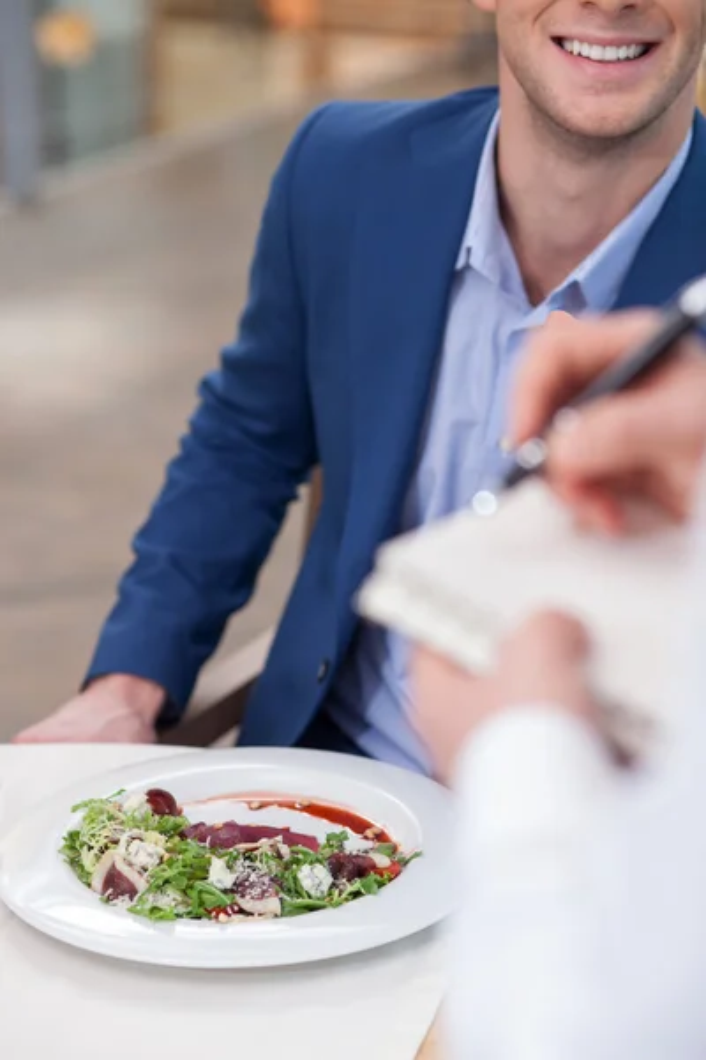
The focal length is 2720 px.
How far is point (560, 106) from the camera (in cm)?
220.2
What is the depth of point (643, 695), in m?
1.34
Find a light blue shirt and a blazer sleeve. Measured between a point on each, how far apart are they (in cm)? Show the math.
Light blue shirt: at (475, 424), depth ~ 230.1 cm
Blazer sleeve: at (225, 477), depth ~ 246.0 cm
Offset across the image ~ 22.4 cm
Depth offset = 246.0 - 230.1 = 15.9 cm
Distance = sqrt(offset across the image**2 + depth offset**2) = sqrt(22.4**2 + 15.9**2) = 27.5 cm
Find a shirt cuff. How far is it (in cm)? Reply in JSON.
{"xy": [530, 778], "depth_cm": 135.7}
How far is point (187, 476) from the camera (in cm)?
246.4
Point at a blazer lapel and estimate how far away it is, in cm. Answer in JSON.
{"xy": [401, 313], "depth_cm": 232.6}
